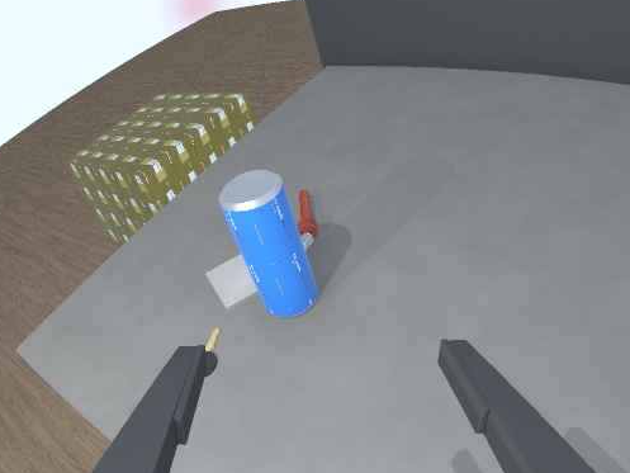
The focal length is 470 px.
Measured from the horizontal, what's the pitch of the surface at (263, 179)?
0°
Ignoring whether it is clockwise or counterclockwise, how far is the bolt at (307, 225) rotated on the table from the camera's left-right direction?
86°
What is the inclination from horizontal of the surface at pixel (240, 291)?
1°
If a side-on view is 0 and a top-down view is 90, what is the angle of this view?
39°
